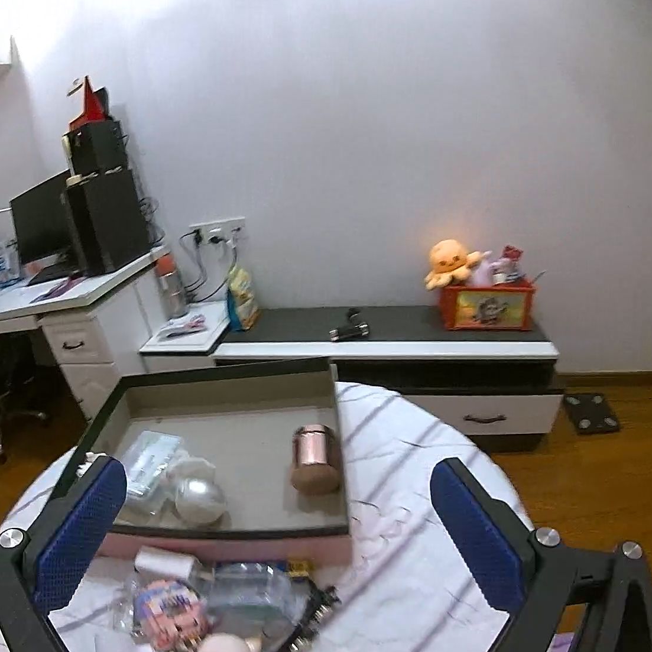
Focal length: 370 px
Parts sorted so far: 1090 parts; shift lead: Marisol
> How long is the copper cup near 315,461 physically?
approximately 6.7 cm
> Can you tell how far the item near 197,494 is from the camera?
approximately 29.1 cm
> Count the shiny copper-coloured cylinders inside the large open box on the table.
Just one.
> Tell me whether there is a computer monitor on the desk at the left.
Yes, there is a computer monitor on the desk at the left.
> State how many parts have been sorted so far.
So far, 1090 parts have been sorted.
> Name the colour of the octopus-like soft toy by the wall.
The soft toy is orange.
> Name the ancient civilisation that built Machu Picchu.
Machu Picchu was built by the Inca.
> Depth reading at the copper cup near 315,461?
approximately 30.5 cm
